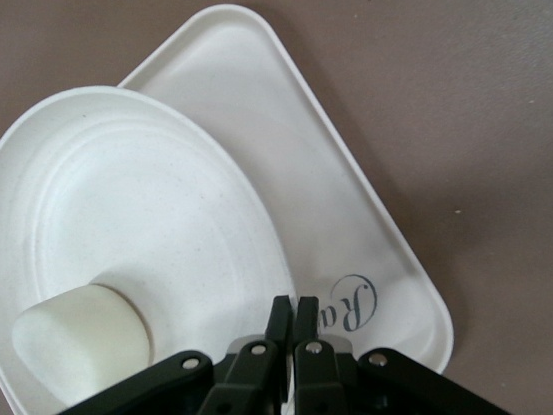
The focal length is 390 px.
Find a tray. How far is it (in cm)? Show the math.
Pixel: (299, 175)
Opposite edges: (176, 32), (446, 365)
Apparent size = sqrt((446 - 176)^2 + (365 - 32)^2) = 429 px
Physical size: about 21.8 cm
Depth = focal length * physical size / apparent size = 390 * 21.8 / 429 = 19.8 cm
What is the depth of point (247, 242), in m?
0.17
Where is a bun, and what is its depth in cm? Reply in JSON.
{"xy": [84, 341], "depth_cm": 17.8}
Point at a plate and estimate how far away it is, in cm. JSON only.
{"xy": [119, 195], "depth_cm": 18.9}
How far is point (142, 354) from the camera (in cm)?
19.5
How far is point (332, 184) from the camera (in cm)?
19.9
